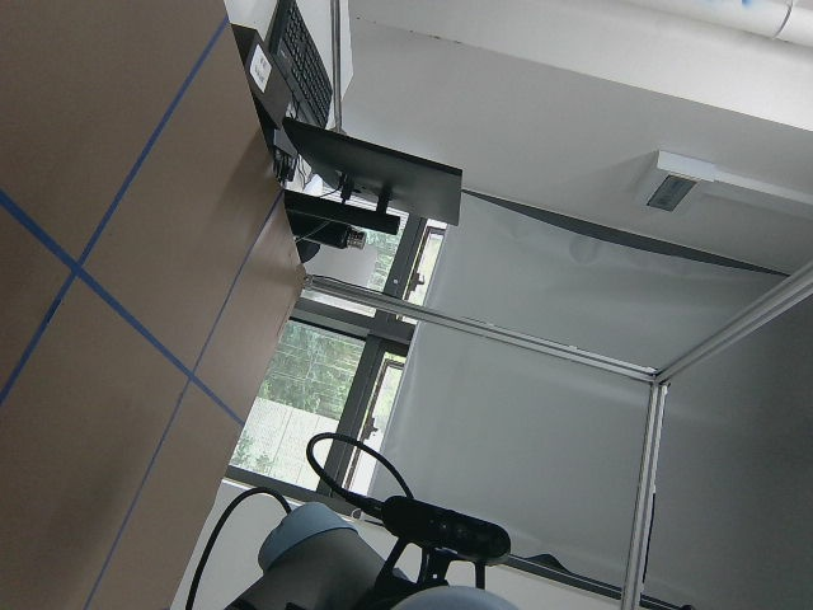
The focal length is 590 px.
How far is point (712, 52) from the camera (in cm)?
220.3
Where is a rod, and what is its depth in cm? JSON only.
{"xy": [323, 285], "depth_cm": 148.5}
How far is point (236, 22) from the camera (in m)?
1.010
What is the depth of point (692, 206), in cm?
267.8
